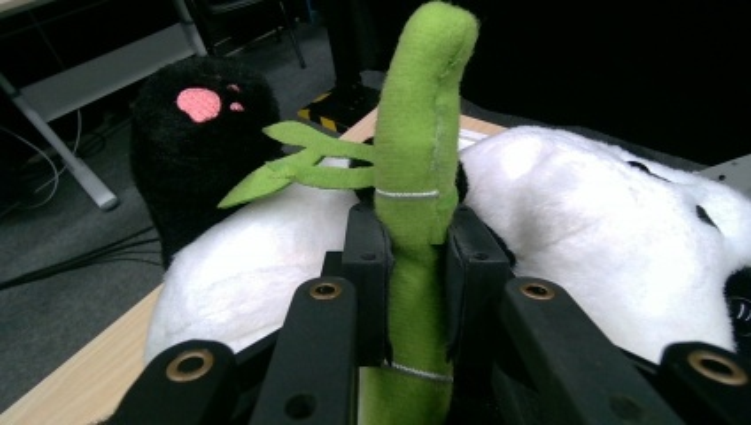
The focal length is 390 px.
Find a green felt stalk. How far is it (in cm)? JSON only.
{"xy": [404, 399], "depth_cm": 8.7}
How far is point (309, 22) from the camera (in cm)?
268.6
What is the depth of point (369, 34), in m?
1.590
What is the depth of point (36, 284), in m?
1.296
